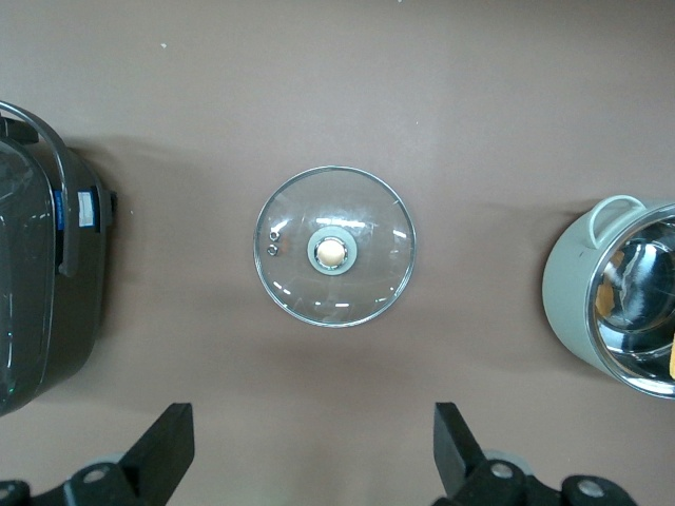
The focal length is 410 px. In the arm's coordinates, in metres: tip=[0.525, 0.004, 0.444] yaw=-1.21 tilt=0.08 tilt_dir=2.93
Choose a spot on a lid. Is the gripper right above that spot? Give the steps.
Lid: pixel (333, 248)
Spot straight below the gripper: (346, 256)
Offset right in the picture ≈ -0.016 m
Offset up in the picture ≈ 0.015 m
Picture right, in the arm's axes = (cos(yaw), sin(yaw)) = (cos(-1.21), sin(-1.21)) = (0.353, -0.936)
Picture up, in the arm's axes = (-sin(yaw), cos(yaw)) = (0.936, 0.353)
Move = offset right · picture right + offset up · picture up = -0.016 · (0.353, -0.936) + 0.015 · (0.936, 0.353) = (0.008, 0.020) m
Target = tip + move = (0.525, 0.004) + (0.008, 0.020) = (0.533, 0.024) m
Distance to move = √(0.008² + 0.020²) = 0.022 m
Lined up (within 0.02 m)? 0.022 ≥ 0.02, so no
